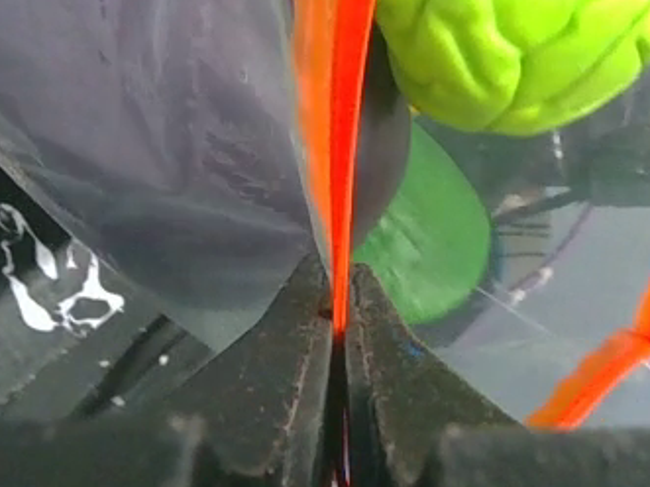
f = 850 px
<question>How much distance separates the camera from the point at 244,376? Round it.</question>
<answer>9 cm</answer>
<question>Which is at less depth: the point at 468,79 or the point at 315,444?</question>
<answer>the point at 315,444</answer>
<question>Give the depth of the point at 527,75 relative to the camera. Round it.</question>
<answer>14 cm</answer>
<question>am i right that the point at 309,438 is further from camera than the point at 83,303</question>
<answer>nope</answer>
